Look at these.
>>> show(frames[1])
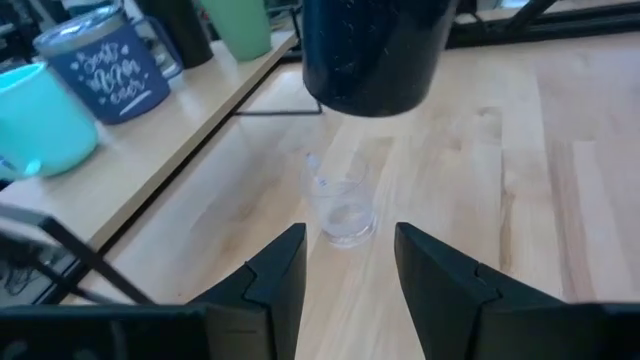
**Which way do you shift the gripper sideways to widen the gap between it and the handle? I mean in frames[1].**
Right

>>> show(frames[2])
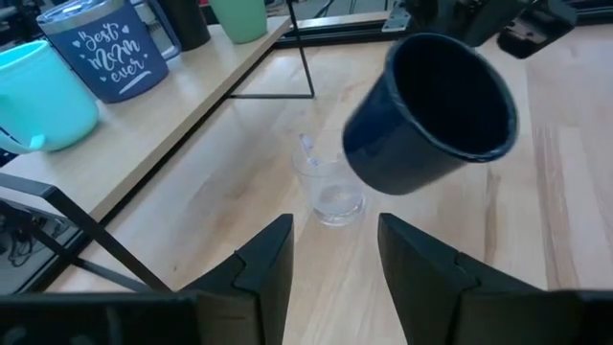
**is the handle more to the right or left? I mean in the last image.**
Left

